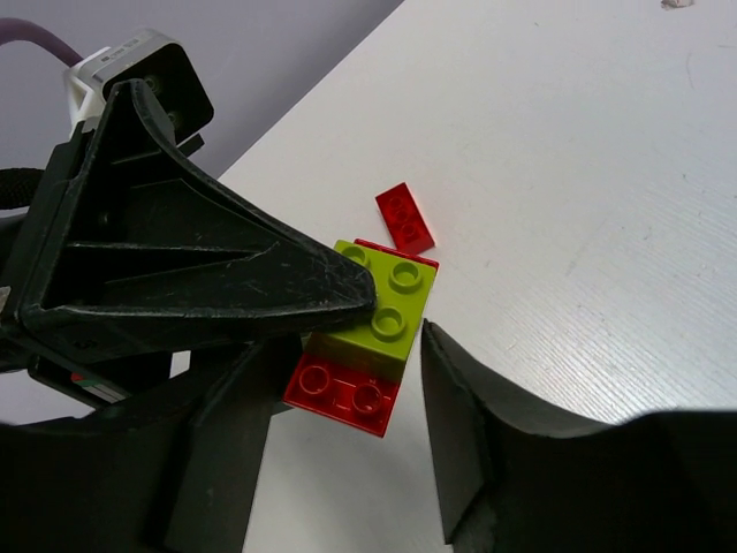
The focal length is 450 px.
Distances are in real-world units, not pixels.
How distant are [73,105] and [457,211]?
12.02 inches

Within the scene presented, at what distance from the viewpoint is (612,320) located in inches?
12.89

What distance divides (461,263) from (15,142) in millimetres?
440

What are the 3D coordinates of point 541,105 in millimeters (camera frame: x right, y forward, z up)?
(162, 418, 166)

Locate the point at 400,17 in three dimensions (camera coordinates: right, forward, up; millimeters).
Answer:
(38, 536, 318)

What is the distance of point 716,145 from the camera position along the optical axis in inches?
13.66

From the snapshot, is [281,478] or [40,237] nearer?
[40,237]

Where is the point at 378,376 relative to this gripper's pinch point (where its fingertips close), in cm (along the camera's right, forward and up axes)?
(0.9, -2.0, -1.0)

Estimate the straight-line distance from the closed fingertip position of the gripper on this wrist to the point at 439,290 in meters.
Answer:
0.246

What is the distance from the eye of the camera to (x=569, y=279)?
350 millimetres

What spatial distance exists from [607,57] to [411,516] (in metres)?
0.432

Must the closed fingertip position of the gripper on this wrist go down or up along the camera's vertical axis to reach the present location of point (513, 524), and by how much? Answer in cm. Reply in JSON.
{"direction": "down", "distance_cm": 2.0}

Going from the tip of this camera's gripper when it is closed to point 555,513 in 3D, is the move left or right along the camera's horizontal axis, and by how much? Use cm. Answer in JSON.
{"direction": "right", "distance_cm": 2.9}

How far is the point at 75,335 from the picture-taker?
0.348 feet

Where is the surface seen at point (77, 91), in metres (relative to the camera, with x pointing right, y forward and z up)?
(-0.115, 0.177, 0.076)

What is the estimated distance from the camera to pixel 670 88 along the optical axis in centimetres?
37.8

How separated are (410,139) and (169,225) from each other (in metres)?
0.366

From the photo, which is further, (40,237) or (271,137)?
(271,137)

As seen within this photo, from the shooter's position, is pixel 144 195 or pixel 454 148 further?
pixel 454 148

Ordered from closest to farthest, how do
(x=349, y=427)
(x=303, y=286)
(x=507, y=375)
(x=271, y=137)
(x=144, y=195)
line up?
(x=303, y=286) < (x=144, y=195) < (x=507, y=375) < (x=349, y=427) < (x=271, y=137)

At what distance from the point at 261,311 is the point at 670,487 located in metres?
0.092

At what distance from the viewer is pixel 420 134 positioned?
45.8 cm

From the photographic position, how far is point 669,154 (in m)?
0.358

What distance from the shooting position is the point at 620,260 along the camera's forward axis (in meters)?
0.341

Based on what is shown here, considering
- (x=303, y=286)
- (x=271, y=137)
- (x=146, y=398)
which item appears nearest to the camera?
(x=146, y=398)

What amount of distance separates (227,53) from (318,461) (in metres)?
0.437

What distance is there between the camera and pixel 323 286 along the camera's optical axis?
0.378 feet
